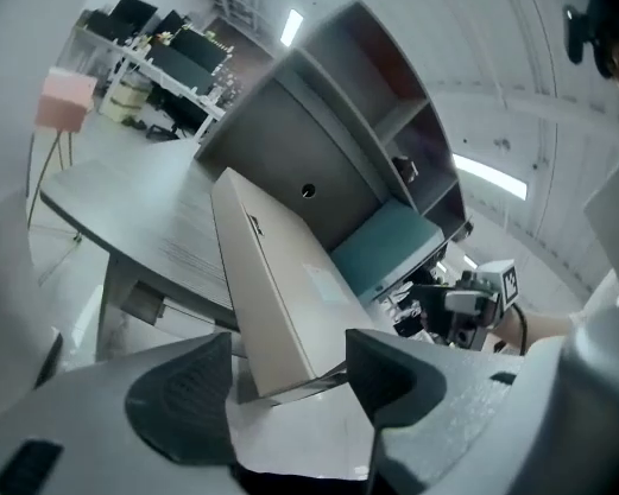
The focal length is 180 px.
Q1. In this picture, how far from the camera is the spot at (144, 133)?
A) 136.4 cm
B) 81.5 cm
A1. A

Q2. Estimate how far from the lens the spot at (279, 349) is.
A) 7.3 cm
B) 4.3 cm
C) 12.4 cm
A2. C

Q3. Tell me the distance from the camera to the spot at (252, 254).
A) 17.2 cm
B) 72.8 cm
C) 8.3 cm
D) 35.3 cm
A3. A

